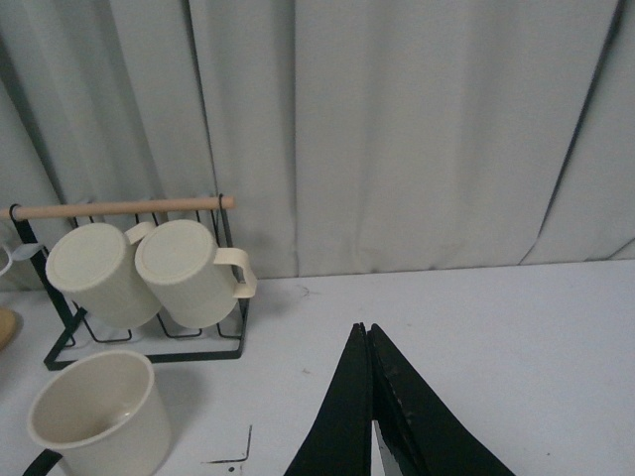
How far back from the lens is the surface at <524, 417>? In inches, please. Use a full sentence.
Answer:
The range from the camera to the surface at <524, 417> is 15.4 inches.
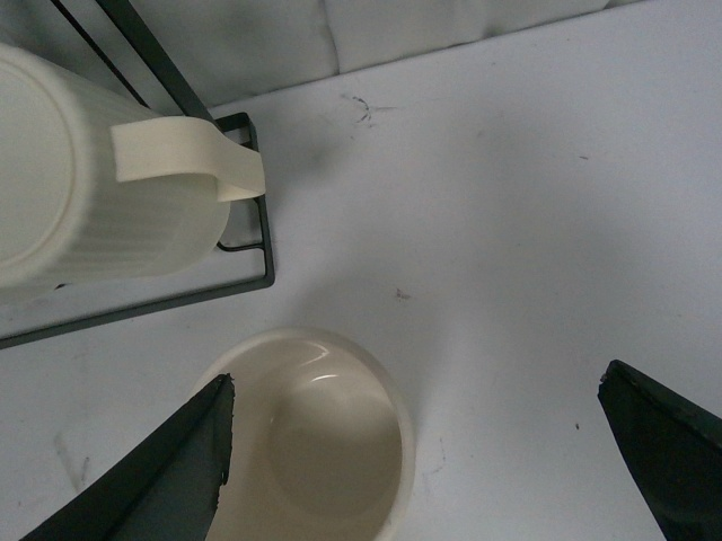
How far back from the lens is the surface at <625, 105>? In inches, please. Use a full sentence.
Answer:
The range from the camera to the surface at <625, 105> is 11.4 inches.
